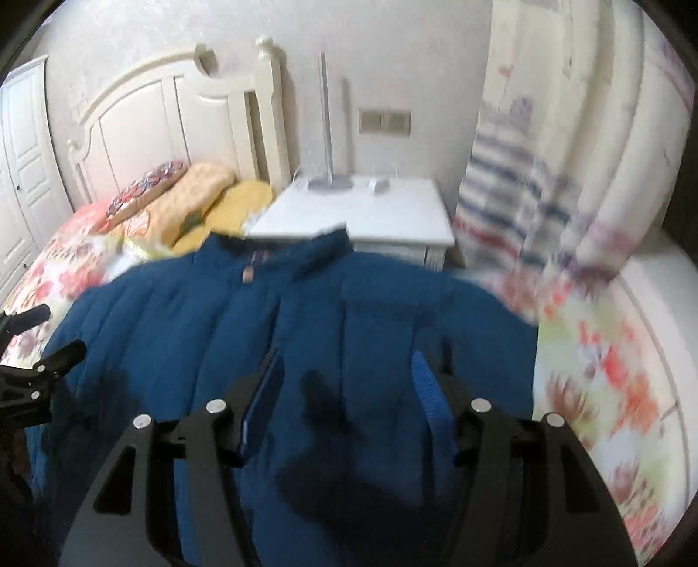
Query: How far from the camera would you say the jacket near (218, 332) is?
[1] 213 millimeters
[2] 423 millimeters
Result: 1
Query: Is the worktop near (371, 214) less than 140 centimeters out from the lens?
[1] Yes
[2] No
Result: 1
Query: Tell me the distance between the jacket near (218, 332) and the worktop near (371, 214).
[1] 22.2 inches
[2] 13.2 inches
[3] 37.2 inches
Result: 1
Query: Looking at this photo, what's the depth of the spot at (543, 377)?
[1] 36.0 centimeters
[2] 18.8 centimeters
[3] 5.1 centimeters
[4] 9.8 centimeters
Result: 2
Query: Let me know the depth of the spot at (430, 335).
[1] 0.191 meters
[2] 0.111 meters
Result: 1
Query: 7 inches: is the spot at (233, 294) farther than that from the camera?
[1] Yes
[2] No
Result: 1
